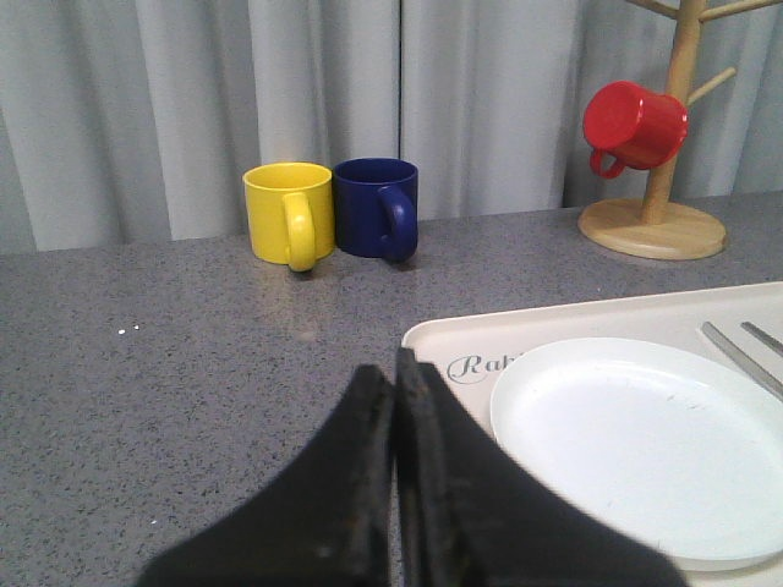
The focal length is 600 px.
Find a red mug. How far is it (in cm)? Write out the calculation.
Pixel: (638, 125)
Endpoints: (585, 136), (686, 111)
Size in pixels = √((686 − 585)² + (136 − 111)²) = 104 px
Physical size ≈ 9.3 cm
Distance = focal length × physical size ÷ size in pixels = 600 × 9.3 ÷ 104 = 53.7 cm
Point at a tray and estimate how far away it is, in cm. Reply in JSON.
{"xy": [469, 347], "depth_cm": 46.7}
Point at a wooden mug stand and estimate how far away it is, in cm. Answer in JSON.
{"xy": [653, 226], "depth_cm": 64.9}
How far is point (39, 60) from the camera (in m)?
0.562
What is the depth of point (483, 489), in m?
0.073
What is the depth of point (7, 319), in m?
0.515
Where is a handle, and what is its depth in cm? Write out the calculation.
Pixel: (300, 225)
Endpoints: (296, 192), (303, 270)
Size in pixels = √((303 − 296)² + (270 − 192)²) = 78 px
Physical size ≈ 7.4 cm
Distance = focal length × physical size ÷ size in pixels = 600 × 7.4 ÷ 78 = 56.9 cm
